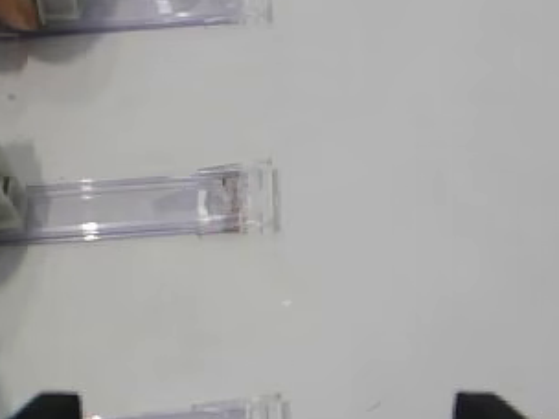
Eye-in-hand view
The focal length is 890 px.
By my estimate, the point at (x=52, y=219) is 42.0 cm from the camera.
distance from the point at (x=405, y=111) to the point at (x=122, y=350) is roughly 18.6 cm
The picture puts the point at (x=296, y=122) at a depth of 45.2 cm.
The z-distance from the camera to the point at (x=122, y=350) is 37.1 cm.
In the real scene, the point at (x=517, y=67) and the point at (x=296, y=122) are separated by 11.8 cm, point to point.
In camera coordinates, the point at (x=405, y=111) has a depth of 45.2 cm.
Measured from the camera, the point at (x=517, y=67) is 46.8 cm away.
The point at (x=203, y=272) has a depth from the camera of 39.4 cm.
